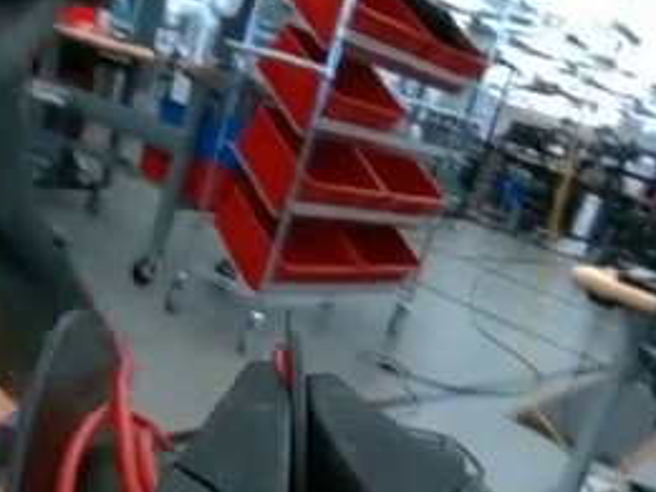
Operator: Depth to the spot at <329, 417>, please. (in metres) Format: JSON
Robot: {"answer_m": 0.089}
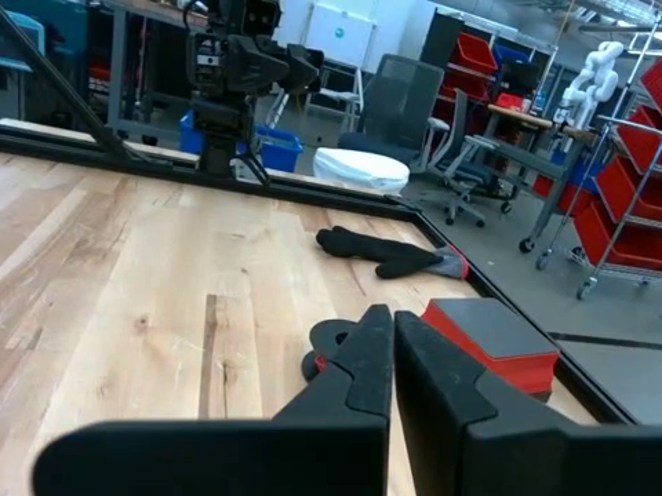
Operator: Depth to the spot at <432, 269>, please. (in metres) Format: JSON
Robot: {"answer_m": 0.631}
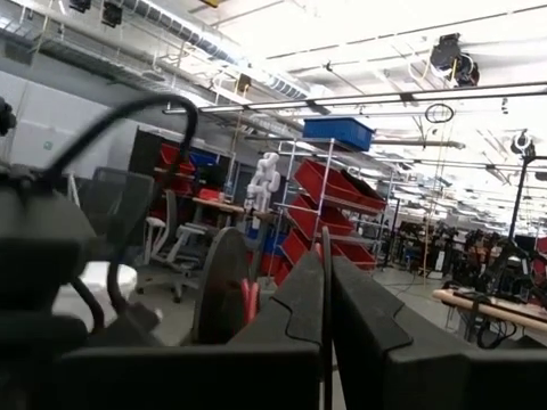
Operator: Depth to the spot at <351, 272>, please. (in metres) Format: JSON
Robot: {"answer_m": 0.089}
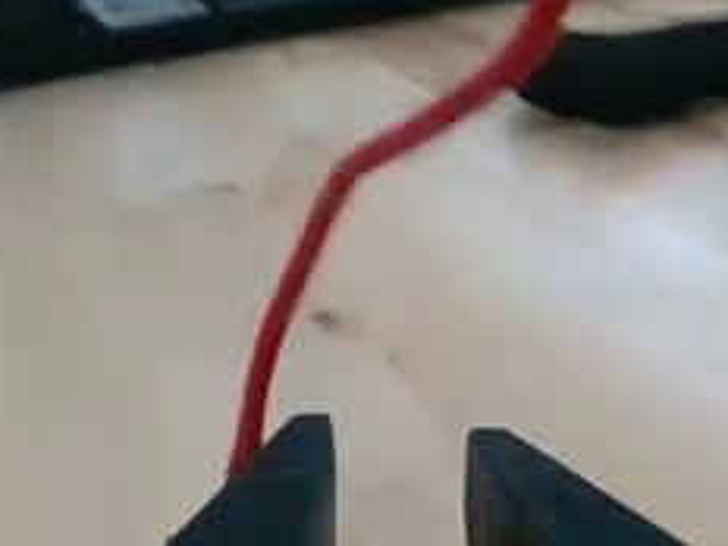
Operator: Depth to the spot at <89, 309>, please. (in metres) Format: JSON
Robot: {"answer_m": 0.234}
